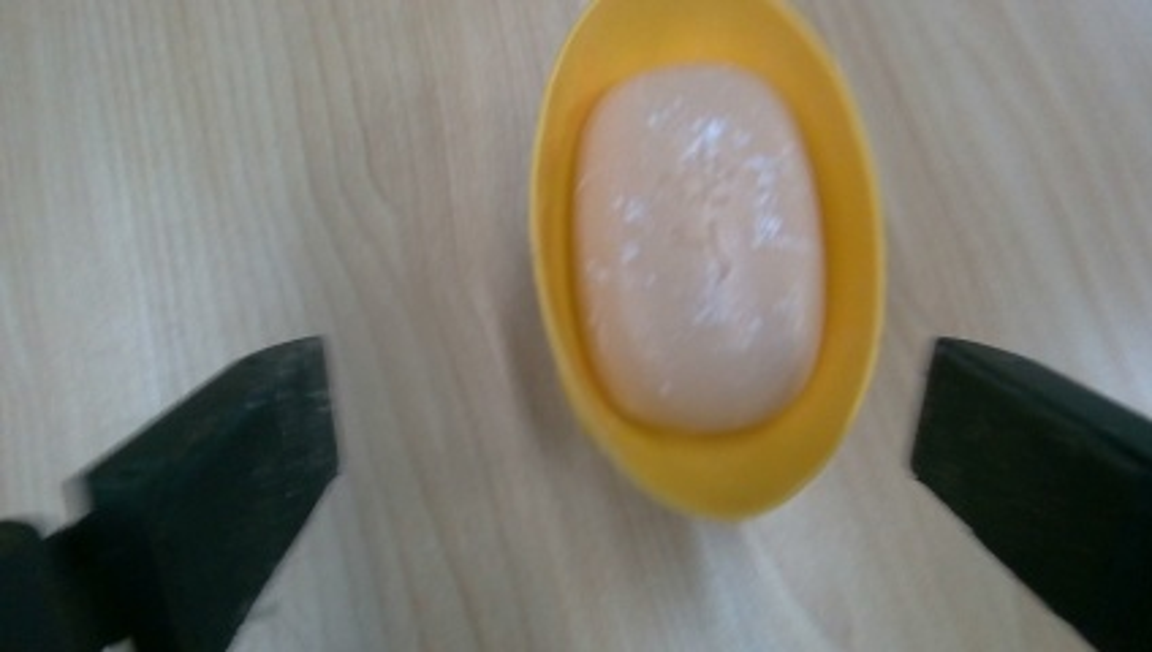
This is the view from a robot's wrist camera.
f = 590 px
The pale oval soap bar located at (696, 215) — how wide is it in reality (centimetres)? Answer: Close to 5.6 cm.
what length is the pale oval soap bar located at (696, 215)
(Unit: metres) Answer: It's about 0.087 m long.
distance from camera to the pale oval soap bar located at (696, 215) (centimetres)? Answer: Depth: 13.2 cm.
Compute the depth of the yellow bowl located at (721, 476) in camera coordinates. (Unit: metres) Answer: The yellow bowl located at (721, 476) sits about 0.128 m away.
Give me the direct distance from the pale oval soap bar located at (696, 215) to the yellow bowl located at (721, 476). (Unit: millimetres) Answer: Around 58 mm.
